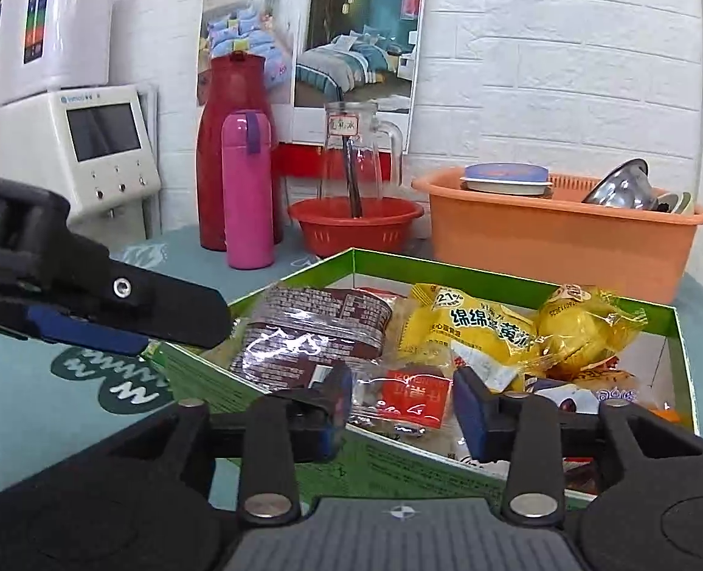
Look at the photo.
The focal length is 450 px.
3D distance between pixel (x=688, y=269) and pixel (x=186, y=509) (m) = 0.75
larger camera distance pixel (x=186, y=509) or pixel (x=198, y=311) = pixel (x=198, y=311)
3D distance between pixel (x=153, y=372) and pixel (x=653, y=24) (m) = 0.75
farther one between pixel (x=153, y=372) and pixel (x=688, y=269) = pixel (x=688, y=269)
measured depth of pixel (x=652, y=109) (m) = 0.51
